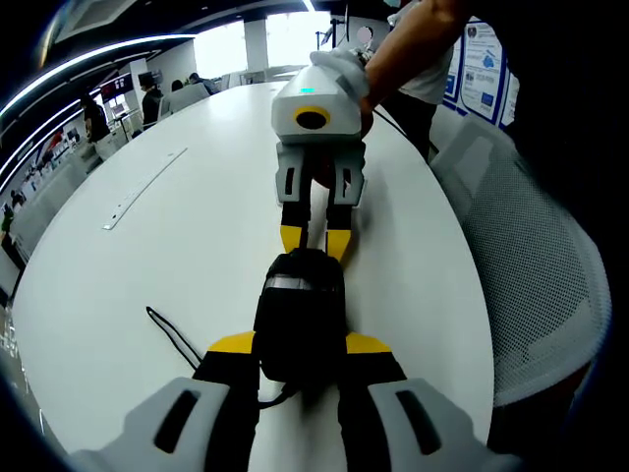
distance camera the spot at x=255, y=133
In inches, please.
18.3 inches.
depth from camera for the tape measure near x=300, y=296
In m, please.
0.097 metres.
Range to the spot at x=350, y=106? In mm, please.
134 millimetres.
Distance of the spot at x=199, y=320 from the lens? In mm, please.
165 millimetres.
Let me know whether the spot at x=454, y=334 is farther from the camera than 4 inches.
Yep.
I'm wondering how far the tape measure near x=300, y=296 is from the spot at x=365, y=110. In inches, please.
8.2 inches.
